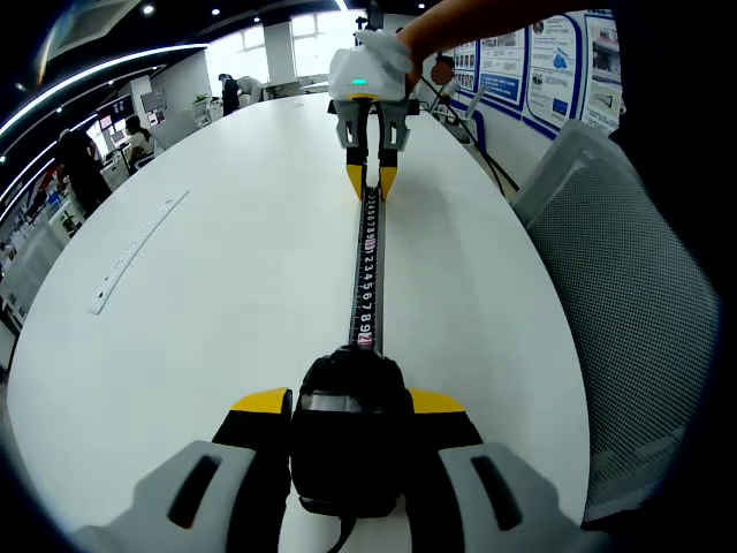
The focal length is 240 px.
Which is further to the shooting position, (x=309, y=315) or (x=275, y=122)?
(x=275, y=122)

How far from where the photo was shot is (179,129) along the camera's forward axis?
3.221ft

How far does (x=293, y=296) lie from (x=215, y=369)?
92 mm

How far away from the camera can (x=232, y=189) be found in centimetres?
35.2

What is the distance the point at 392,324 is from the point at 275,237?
0.162 m

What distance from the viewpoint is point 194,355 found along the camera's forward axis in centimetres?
16.7

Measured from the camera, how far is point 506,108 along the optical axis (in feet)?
5.606

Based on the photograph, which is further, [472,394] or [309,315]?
[309,315]

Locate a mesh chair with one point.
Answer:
(645, 347)

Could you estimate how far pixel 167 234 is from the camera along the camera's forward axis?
28.5cm

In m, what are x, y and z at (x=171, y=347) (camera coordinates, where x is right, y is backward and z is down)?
(-0.172, -0.170, 0.060)

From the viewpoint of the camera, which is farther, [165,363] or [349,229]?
[349,229]

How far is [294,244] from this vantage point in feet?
0.821

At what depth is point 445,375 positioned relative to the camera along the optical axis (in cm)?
15.8

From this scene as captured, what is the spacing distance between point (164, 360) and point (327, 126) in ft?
2.244

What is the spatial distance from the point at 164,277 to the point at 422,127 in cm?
71.5

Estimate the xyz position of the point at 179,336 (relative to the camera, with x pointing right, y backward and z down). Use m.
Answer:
(-0.165, -0.177, 0.051)

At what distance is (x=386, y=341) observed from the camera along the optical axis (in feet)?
0.583
